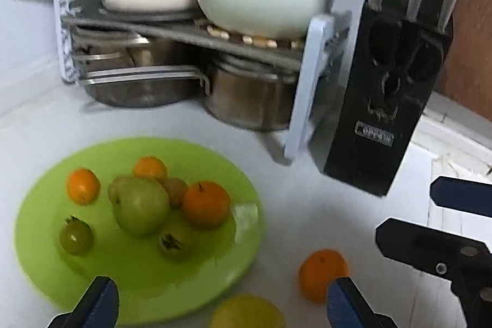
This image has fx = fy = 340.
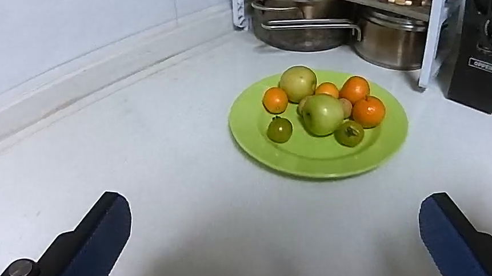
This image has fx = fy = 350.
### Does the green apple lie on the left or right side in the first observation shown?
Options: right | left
left

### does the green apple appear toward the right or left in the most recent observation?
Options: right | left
right

